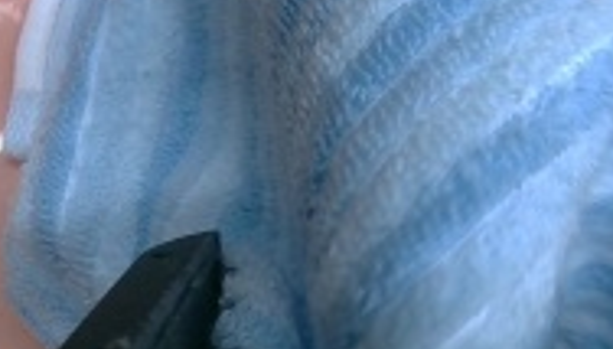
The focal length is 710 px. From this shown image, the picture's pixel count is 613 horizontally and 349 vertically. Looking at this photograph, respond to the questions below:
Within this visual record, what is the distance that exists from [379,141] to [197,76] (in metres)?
0.03

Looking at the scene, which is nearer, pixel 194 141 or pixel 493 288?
pixel 493 288

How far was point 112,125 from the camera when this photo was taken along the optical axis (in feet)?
0.34

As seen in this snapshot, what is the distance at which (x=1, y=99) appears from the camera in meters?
0.17

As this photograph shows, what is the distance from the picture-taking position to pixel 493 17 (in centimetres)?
8.2

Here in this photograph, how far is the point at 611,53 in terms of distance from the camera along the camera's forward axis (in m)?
0.08

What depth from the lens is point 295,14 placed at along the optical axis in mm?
89

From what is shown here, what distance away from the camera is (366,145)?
0.261 ft

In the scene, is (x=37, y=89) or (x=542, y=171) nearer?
(x=542, y=171)

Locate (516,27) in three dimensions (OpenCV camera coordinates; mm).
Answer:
(24, -17, 82)

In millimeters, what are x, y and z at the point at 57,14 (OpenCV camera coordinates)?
(-55, -35, 166)

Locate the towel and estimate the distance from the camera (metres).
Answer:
[448,174], 0.075 metres

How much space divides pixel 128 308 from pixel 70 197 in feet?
0.12

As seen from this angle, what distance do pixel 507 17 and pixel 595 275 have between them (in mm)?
47

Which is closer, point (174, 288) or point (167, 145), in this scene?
point (174, 288)

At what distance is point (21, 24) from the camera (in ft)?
0.56

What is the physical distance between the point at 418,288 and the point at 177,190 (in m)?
0.04

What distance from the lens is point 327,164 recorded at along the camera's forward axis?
0.08m
